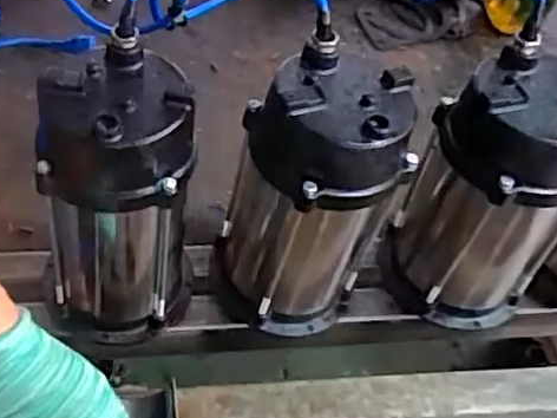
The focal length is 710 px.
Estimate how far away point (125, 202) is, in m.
0.547
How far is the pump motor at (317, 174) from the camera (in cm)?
61.8
